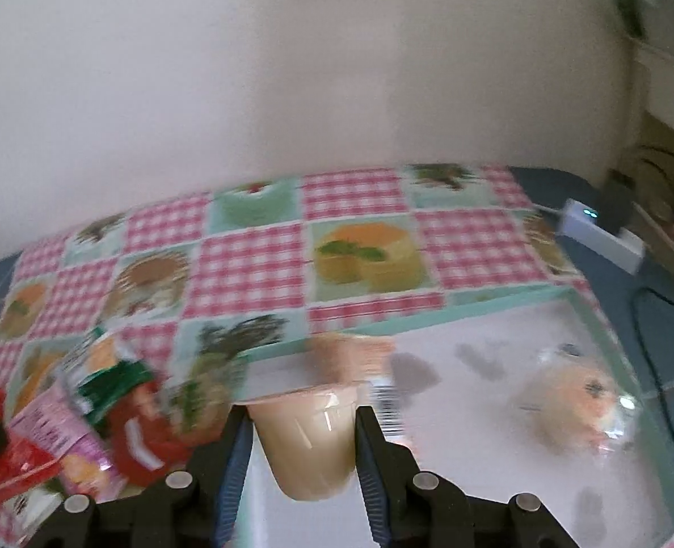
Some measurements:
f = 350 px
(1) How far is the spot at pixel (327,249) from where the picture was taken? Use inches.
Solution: 14.3 in
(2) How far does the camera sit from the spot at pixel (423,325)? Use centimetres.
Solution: 26.0 cm
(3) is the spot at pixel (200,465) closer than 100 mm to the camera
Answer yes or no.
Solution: yes
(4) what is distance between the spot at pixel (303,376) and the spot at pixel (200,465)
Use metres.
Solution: 0.179 m
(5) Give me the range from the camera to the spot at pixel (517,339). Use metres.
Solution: 0.261 m
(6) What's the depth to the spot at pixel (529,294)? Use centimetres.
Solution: 26.2 cm
